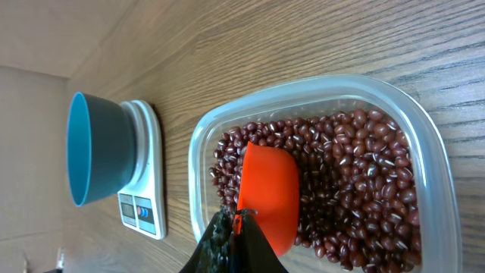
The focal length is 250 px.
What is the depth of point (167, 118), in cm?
37.8
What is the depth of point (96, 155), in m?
0.303
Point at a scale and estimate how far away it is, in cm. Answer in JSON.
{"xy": [140, 196], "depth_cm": 39.0}
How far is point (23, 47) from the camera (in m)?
0.689
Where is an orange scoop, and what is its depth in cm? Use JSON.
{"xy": [268, 190], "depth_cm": 12.0}
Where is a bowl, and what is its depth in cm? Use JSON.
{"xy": [311, 97], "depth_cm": 12.7}
